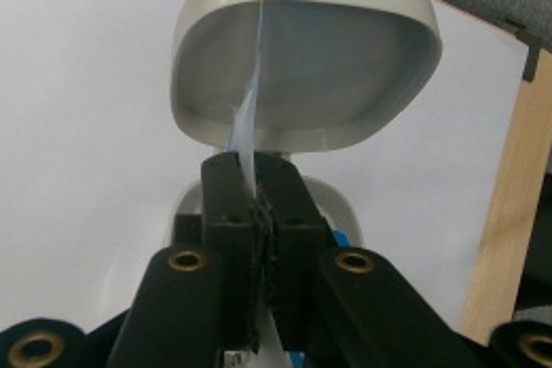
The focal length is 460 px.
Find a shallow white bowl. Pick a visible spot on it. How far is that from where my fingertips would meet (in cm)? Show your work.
Where the fingertips would meet: pixel (254, 211), depth ~ 11.2 cm
Shallow white bowl: pixel (305, 66), depth ~ 13.8 cm
Ahead = object depth - fingertip depth = 13.8 - 11.2 = 2.6 cm
Right of the fingertips ~ 1.8 cm
Down from the fingertips ~ -4.3 cm
Straight-line distance = sqrt(ahead**2 + right**2 + down**2) = sqrt(2.6**2 + 1.8**2 + (-4.3)**2) = 5.3 cm
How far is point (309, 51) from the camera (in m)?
0.132
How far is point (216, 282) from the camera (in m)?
0.074
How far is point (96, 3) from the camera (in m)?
0.310
